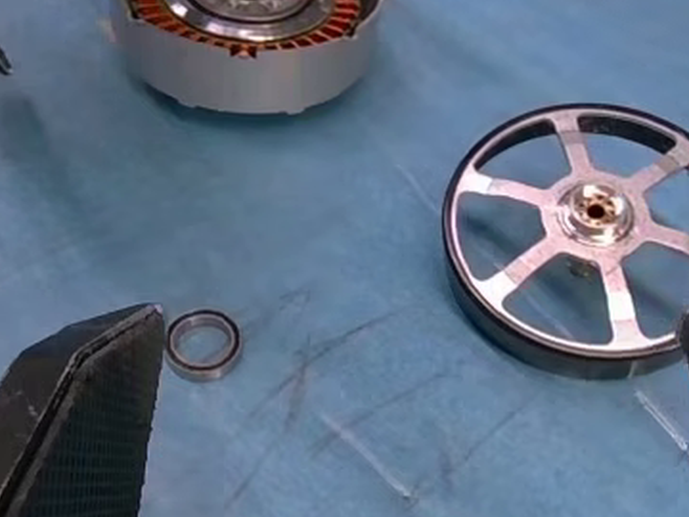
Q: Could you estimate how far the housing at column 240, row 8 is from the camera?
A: roughly 25.0 cm
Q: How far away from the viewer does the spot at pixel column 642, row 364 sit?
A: roughly 20.3 cm
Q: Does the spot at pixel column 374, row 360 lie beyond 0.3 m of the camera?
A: no
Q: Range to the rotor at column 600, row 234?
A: roughly 21.1 cm
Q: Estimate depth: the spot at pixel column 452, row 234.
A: roughly 21.6 cm
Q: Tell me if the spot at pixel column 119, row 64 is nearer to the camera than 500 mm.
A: yes
